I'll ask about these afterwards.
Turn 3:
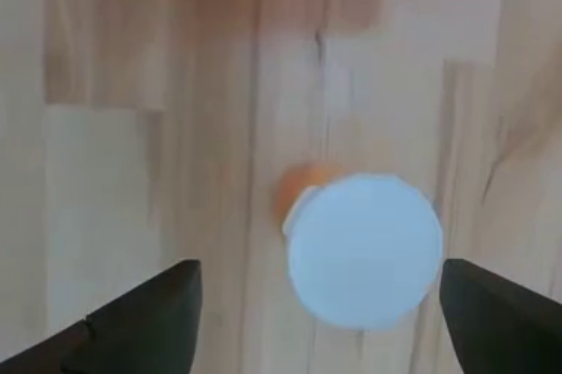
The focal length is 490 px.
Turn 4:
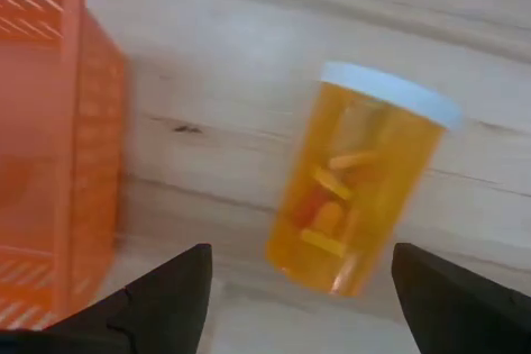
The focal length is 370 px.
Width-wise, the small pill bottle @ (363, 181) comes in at 4.6 centimetres.
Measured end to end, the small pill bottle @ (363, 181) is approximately 8.4 centimetres.
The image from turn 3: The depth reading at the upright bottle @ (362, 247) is 13.3 centimetres.
